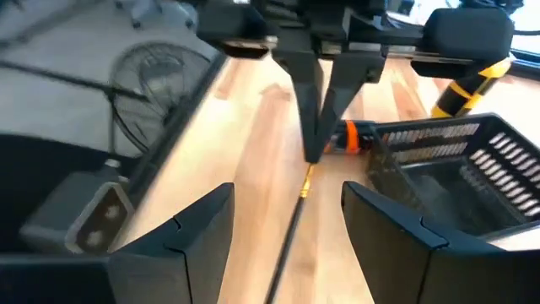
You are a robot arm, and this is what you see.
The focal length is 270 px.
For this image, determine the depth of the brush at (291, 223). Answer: approximately 22.0 cm
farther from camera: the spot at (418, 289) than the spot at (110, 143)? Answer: no
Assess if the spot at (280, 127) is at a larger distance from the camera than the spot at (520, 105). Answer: no
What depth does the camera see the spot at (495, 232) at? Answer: approximately 19.2 cm
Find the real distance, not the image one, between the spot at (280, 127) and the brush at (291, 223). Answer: approximately 11.2 cm
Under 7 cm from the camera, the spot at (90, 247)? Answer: no
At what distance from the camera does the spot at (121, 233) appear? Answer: approximately 18.7 cm
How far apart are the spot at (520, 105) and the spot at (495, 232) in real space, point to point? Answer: approximately 32.1 cm
